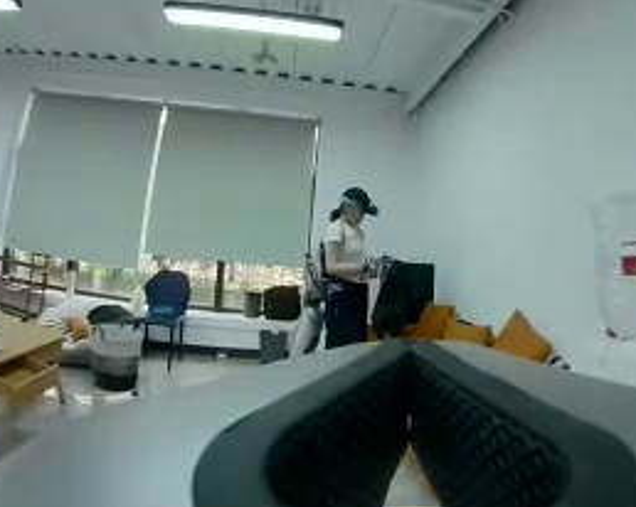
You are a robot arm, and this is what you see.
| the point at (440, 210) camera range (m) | 3.0 |
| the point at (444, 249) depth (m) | 2.9 |
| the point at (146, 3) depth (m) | 2.4 |
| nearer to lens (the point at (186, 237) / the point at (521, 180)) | point at (521, 180) |
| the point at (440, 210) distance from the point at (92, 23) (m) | 3.5 |
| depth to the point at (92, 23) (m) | 2.8 |
